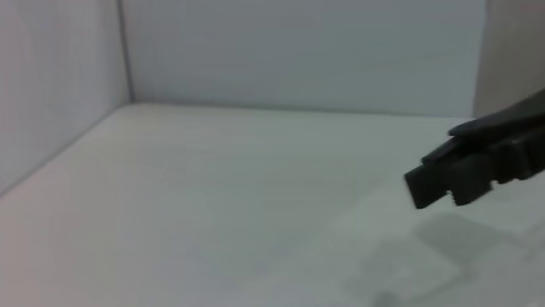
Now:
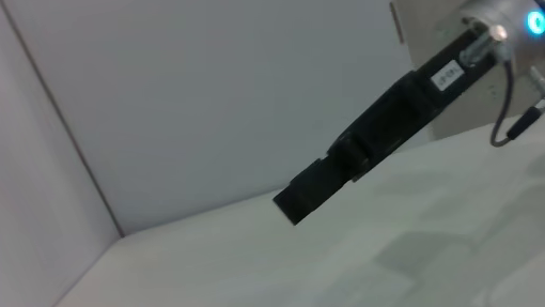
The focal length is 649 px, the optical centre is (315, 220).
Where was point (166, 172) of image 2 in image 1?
[201, 54]
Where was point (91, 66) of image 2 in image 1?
out of view
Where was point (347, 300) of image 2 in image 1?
[387, 262]
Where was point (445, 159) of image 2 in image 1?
hidden
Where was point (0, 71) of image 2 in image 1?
out of view
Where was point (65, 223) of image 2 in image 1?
[87, 71]
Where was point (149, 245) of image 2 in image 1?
[163, 124]
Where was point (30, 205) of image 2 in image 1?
[61, 42]
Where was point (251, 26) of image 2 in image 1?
out of view
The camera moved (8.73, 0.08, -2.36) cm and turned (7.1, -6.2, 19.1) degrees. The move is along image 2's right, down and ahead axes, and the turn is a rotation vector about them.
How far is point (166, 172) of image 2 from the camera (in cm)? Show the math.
Same point in image 1: (201, 54)
Lens distortion: small
Corrected for the turn = (201, 54) rotated by (-7.1, 6.2, -19.1) degrees = (240, 171)
Disparity in x = 240 - 166 = 74 px
Pixels from centre = 240 - 315 = -75 px
Depth = (focal length * move right - pixels from centre * move ahead) / disparity = (649 * 8.73 - (-75) * (-2.36)) / 74 = (5665.77 - 177) / 74 = 5488.77 / 74 = 74.2 cm
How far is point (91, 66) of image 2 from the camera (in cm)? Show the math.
Same point in image 1: out of view, so can't triangulate
Depth ~ 69.2 cm
